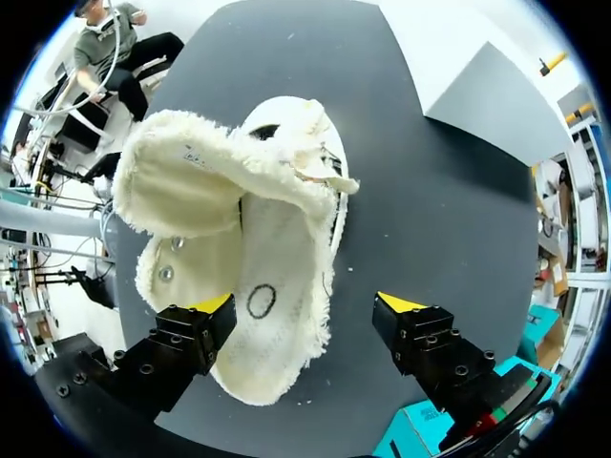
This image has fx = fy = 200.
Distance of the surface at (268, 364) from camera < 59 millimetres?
Nope.
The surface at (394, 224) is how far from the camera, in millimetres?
178 millimetres.
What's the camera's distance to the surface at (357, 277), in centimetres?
17.4 centimetres.
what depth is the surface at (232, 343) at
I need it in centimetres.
15.1 centimetres.
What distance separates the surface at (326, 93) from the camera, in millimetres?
190 millimetres.
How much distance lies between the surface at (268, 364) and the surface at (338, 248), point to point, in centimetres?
12.2 centimetres.
